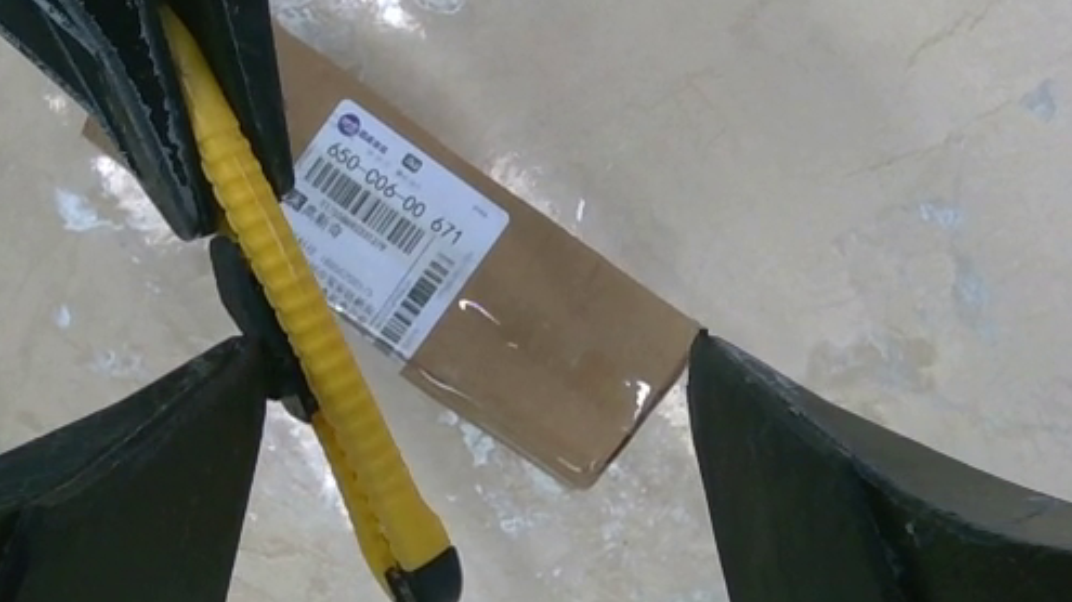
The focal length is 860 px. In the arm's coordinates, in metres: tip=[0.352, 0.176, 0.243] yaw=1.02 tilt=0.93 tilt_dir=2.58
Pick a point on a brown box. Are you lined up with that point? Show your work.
Brown box: at (555, 351)
Spot straight below the gripper: (472, 324)
Offset right in the picture ≈ 0.030 m
Offset up in the picture ≈ -0.009 m
Picture right, in the arm's axes = (cos(yaw), sin(yaw)) = (cos(1.02), sin(1.02)) = (0.523, 0.852)
Picture up, in the arm's axes = (-sin(yaw), cos(yaw)) = (-0.852, 0.523)
Move = offset right × picture right + offset up × picture up = 0.030 × (0.523, 0.852) + (-0.009) × (-0.852, 0.523) = (0.023, 0.021) m
New position = tip + move = (0.352, 0.176) + (0.023, 0.021) = (0.375, 0.197) m
Distance to move = √(0.023² + 0.021²) = 0.031 m
Lined up (within 0.02 m)? 0.031 ≥ 0.02, so no
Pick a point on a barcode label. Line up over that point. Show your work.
Barcode label: at (375, 215)
Spot straight below the gripper: (472, 324)
Offset right in the picture ≈ -0.035 m
Offset up in the picture ≈ 0.040 m
Picture right, in the arm's axes = (cos(yaw), sin(yaw)) = (cos(1.02), sin(1.02)) = (0.523, 0.852)
Picture up, in the arm's axes = (-sin(yaw), cos(yaw)) = (-0.852, 0.523)
Move = offset right × picture right + offset up × picture up = -0.035 × (0.523, 0.852) + 0.040 × (-0.852, 0.523) = (-0.052, -0.009) m
New position = tip + move = (0.352, 0.176) + (-0.052, -0.009) = (0.300, 0.167) m
Distance to move = √((-0.052)² + (-0.009)²) = 0.053 m
Lined up before moving (within 0.02 m)? 0.053 ≥ 0.02, so no
